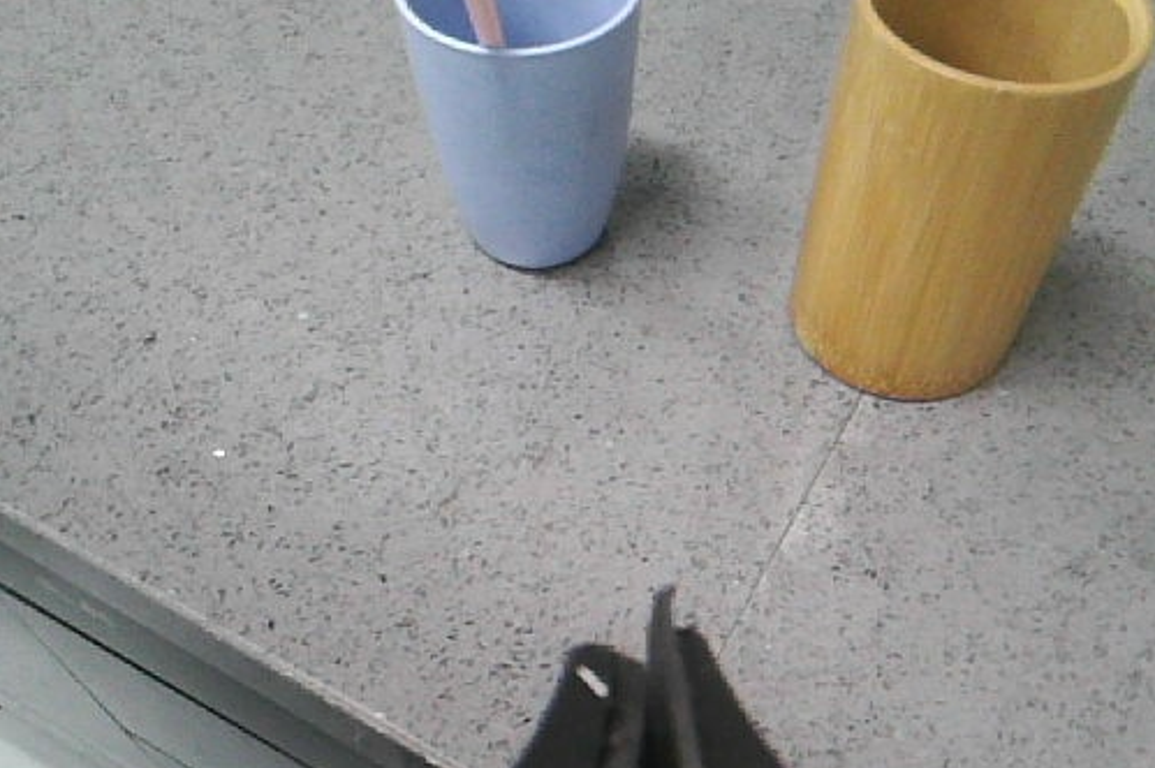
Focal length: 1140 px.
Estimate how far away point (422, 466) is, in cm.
37.8
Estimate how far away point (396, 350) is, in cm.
40.8
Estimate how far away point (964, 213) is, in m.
0.326
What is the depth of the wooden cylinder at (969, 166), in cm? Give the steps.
Physical size ≈ 7.6 cm
Edges: (833, 102), (1070, 214)
Apparent size = √((1070 − 833)² + (214 − 102)²) = 262 px
Depth = focal length × physical size ÷ apparent size = 1140 × 7.6 ÷ 262 = 33.1 cm
